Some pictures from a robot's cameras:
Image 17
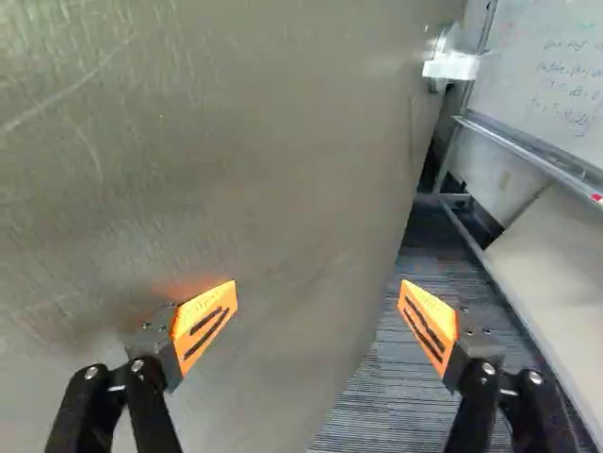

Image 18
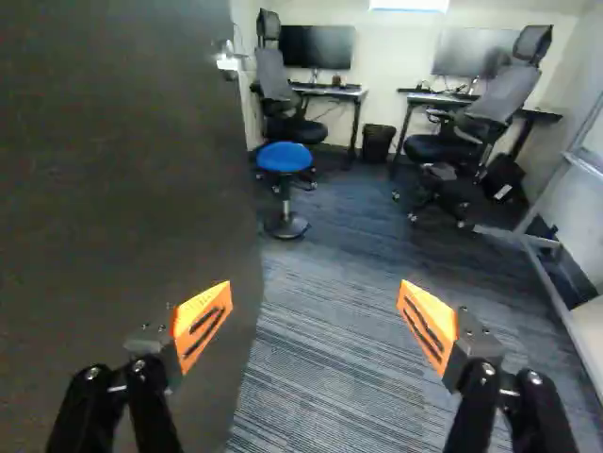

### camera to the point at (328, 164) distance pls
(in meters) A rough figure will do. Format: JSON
{"answer_m": 2.63}

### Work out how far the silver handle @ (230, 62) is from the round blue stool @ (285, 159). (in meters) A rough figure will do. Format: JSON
{"answer_m": 0.71}

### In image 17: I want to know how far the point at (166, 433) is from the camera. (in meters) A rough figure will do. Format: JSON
{"answer_m": 0.08}

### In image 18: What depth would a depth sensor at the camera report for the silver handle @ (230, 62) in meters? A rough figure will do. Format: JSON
{"answer_m": 0.53}

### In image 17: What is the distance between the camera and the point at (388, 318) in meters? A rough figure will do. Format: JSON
{"answer_m": 1.07}

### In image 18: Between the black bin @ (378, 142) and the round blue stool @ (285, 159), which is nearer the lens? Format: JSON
{"answer": "round blue stool"}

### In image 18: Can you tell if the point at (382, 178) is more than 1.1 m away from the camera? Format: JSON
{"answer": true}

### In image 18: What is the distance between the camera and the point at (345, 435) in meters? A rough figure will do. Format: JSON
{"answer_m": 0.75}

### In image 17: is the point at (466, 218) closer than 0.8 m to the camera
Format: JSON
{"answer": false}

